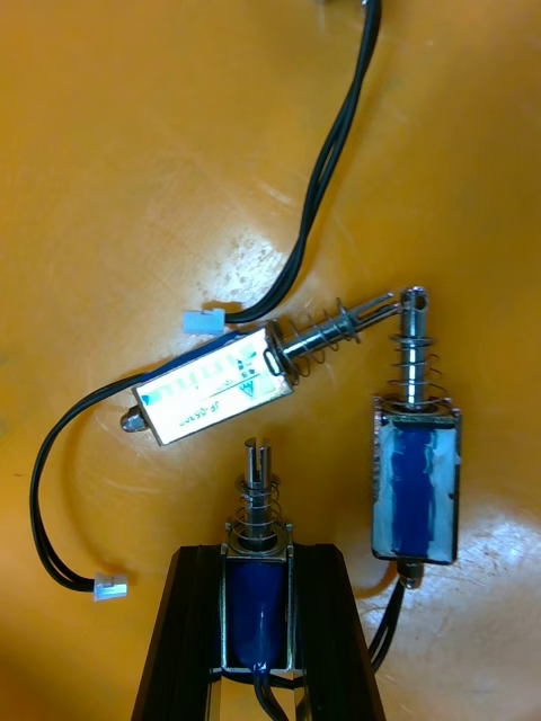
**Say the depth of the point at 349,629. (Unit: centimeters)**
It's 7.5 cm away.

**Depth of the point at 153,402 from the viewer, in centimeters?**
Close to 8.6 cm.

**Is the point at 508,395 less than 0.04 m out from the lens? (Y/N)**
N.

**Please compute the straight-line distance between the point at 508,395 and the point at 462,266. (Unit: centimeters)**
That's roughly 2.8 cm.

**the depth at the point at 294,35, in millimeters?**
Maybe 82 mm.

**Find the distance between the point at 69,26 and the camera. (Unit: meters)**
Roughly 0.089 m from the viewpoint.

